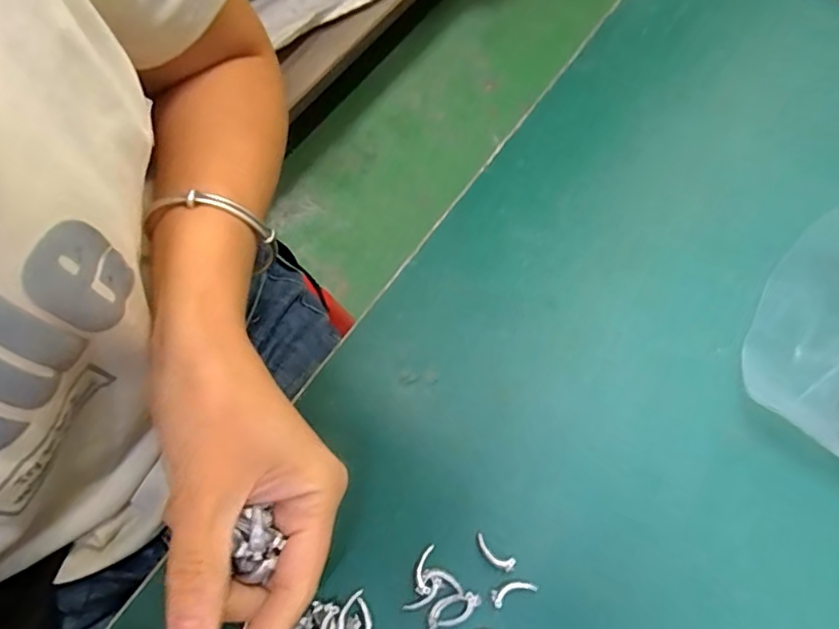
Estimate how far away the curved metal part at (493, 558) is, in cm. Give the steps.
Opposite edges: (475, 539), (514, 569)
Physical size ≈ 2.2 cm
Size in the image = sqrt((514 - 475)^2 + (569 - 539)^2) = 49 px
Focal length ≈ 560 px
Distance = focal length * physical size / size in the image = 560 * 2.2 / 49 = 25.1 cm
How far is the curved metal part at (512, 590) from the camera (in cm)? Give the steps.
Opposite edges: (492, 604), (535, 585)
Physical size ≈ 2.0 cm
Size in the image = sqrt((535 - 492)^2 + (604 - 585)^2) = 47 px
Distance = focal length * physical size / size in the image = 560 * 2.0 / 47 = 23.8 cm
